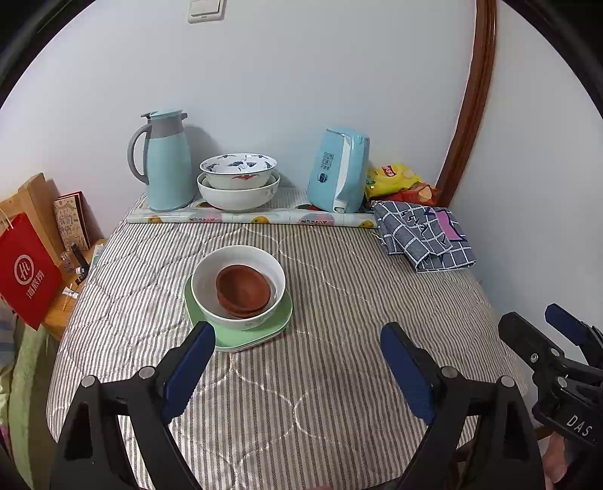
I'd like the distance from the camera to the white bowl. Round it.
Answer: Depth: 29 cm.
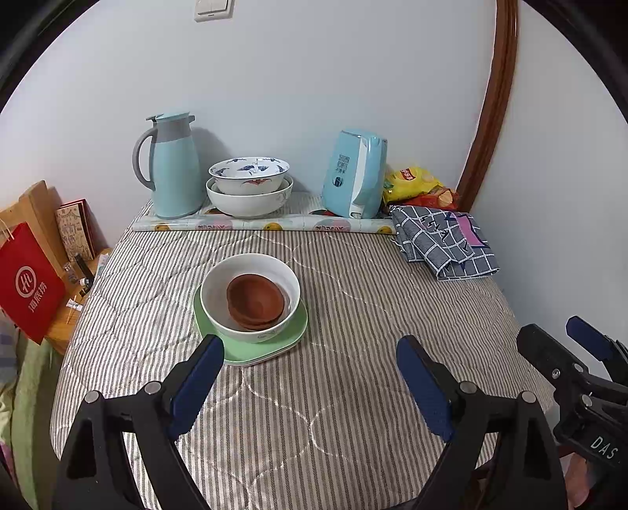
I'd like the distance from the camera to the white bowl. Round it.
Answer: Depth: 29 cm.
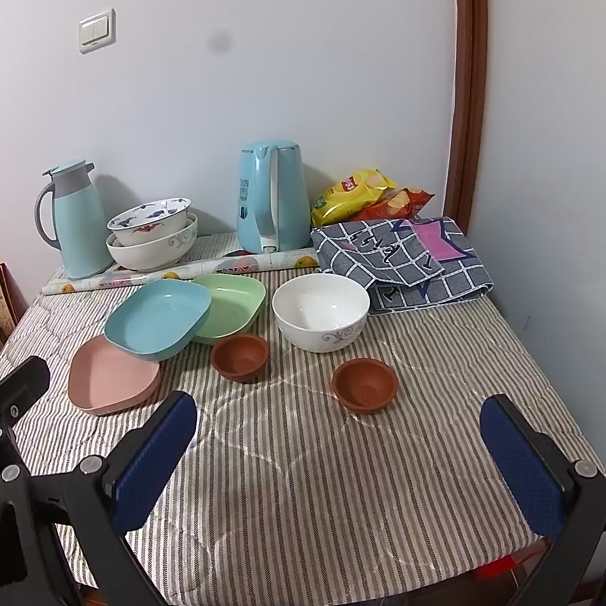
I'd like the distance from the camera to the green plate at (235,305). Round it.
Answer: Depth: 50 cm.
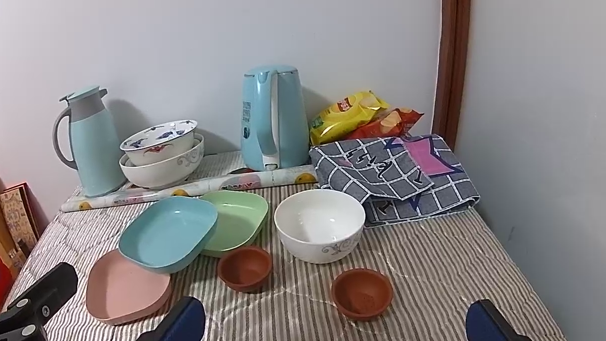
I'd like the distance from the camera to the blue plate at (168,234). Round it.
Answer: Depth: 41 cm.
